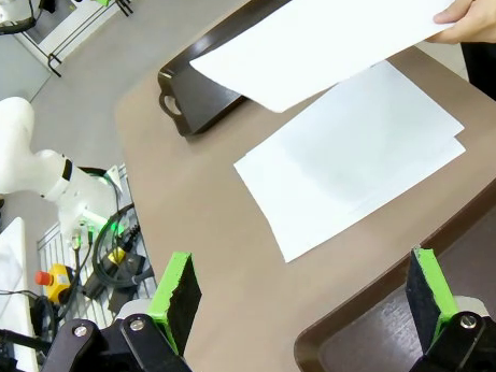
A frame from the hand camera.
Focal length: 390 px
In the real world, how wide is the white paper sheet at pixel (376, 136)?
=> Close to 31.5 cm.
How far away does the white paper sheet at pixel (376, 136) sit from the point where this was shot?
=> Roughly 58.6 cm.
